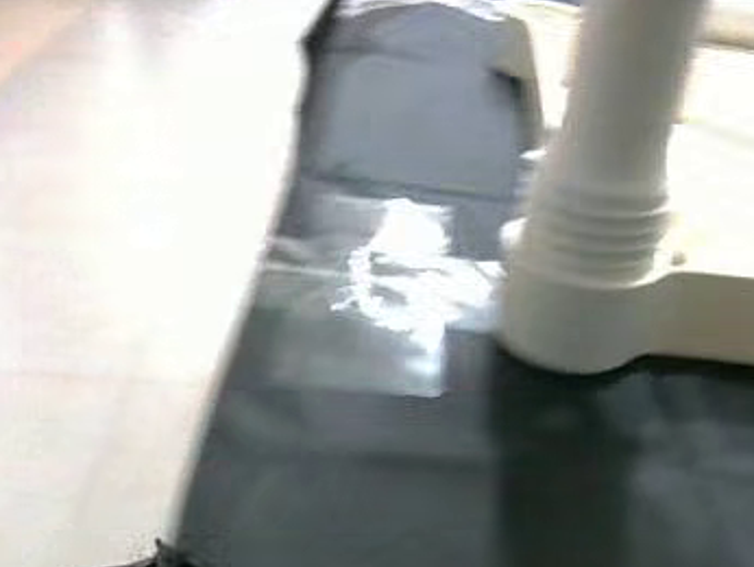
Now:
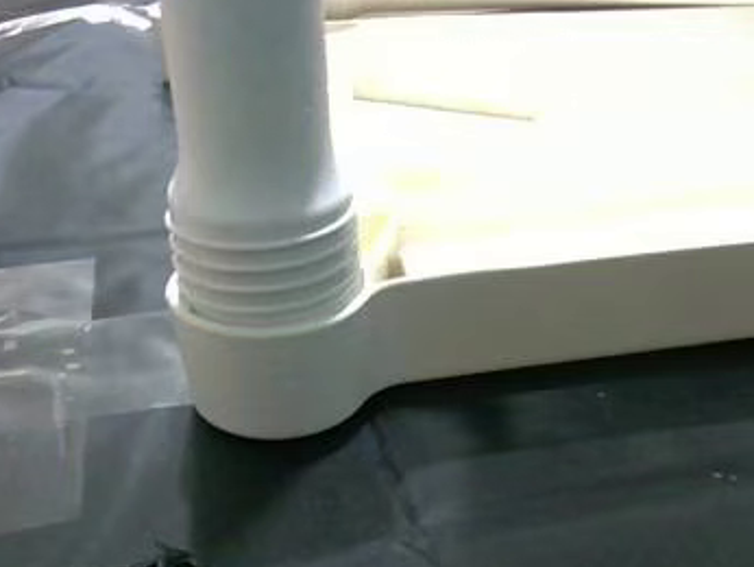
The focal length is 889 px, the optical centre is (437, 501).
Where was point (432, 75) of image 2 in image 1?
[740, 107]
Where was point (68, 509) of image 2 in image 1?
[425, 387]
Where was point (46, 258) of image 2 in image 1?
[405, 198]
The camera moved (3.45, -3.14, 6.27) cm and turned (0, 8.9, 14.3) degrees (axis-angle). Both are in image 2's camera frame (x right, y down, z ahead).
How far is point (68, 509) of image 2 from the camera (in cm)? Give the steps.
In image 1: (425, 387)
Lens distortion: small
Corrected for the turn = (425, 387) rotated by (0, -8.9, -14.3) degrees = (258, 409)
Disparity in x = 258 − 68 = 190 px
Pixels from centre = 258 − 437 = -179 px
Depth = (focal length × move right − pixels from centre × move ahead) ÷ disparity = (889 × 3.45 − (-179) × 6.27) ÷ 190 = (3067.05 − (-1122.33)) ÷ 190 = 4189.38 ÷ 190 = 22.0 cm
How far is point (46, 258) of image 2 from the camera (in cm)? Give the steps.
In image 1: (405, 198)
Lens distortion: small
Corrected for the turn = (405, 198) rotated by (0, -8.9, -14.3) degrees = (190, 226)
Disparity in x = 190 − 46 = 144 px
Pixels from centre = 190 − 437 = -247 px
Depth = (focal length × move right − pixels from centre × move ahead) ÷ disparity = (889 × 3.45 − (-247) × 6.27) ÷ 144 = (3067.05 − (-1548.69)) ÷ 144 = 4615.74 ÷ 144 = 32.1 cm
